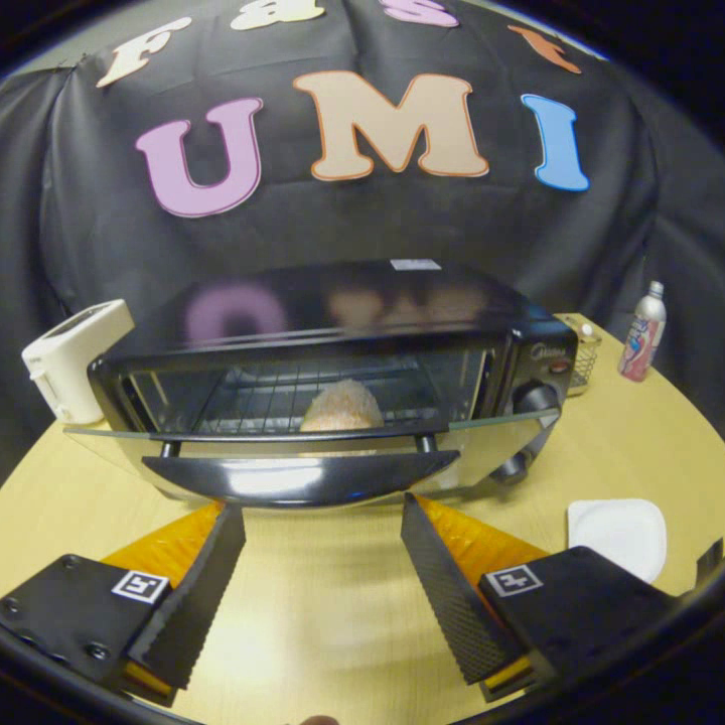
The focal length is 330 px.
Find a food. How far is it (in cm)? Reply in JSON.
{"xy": [340, 409], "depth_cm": 21.2}
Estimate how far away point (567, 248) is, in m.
0.55
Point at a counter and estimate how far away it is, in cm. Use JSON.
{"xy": [320, 604], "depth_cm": 19.2}
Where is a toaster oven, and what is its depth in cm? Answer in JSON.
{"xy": [330, 352], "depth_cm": 16.8}
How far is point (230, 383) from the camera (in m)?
0.36
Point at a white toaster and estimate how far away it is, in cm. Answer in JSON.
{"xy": [74, 363], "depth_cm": 37.3}
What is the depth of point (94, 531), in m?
0.25
